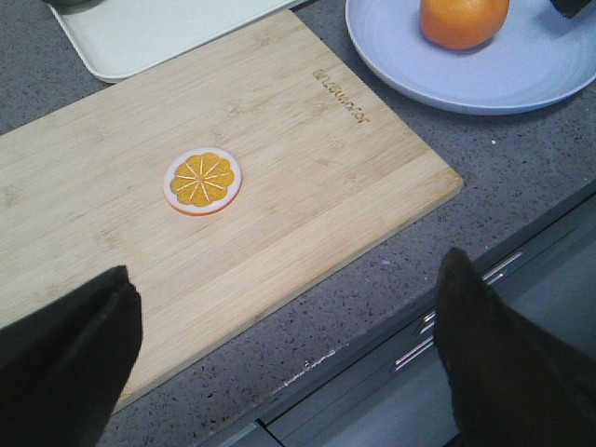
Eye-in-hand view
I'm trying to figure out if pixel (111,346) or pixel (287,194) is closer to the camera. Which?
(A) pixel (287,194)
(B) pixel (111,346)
B
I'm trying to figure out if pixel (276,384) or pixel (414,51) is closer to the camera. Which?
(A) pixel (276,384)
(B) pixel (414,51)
A
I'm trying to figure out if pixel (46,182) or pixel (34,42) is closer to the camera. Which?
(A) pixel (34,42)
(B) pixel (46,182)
B
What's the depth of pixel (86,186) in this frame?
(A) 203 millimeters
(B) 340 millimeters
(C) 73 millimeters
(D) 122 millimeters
B
